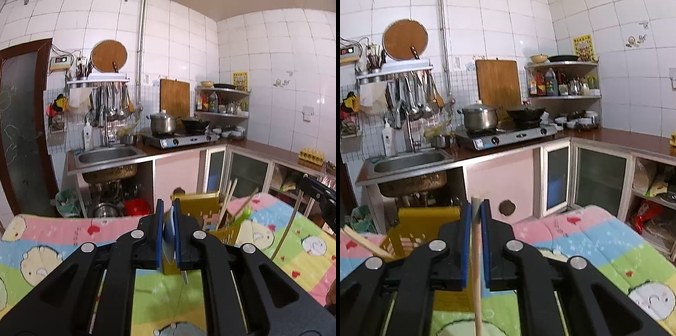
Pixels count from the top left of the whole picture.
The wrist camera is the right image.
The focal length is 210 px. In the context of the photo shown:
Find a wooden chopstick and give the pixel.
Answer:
(477, 283)

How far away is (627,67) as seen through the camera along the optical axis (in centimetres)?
149.0

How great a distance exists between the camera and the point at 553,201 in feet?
5.56

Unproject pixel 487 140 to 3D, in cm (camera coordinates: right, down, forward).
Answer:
(-12.7, -17.7, 129.4)

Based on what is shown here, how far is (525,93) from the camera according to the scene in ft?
6.45

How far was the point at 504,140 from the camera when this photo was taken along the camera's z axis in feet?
4.44

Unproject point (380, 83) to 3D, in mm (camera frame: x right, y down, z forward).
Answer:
(-869, -587, 1151)

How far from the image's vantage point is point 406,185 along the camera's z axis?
3.545 ft

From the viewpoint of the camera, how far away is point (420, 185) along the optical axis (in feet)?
3.70

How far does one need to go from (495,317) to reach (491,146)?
1.10 metres

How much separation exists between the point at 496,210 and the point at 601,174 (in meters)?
0.82

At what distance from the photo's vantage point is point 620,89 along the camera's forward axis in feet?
5.34

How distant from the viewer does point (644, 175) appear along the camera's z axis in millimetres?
1197

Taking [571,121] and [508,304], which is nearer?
[508,304]

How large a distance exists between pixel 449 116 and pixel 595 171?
1228mm

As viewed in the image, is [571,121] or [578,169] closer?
[578,169]

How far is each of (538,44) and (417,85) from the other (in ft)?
4.55

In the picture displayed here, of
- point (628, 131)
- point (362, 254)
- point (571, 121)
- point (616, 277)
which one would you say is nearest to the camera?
point (616, 277)
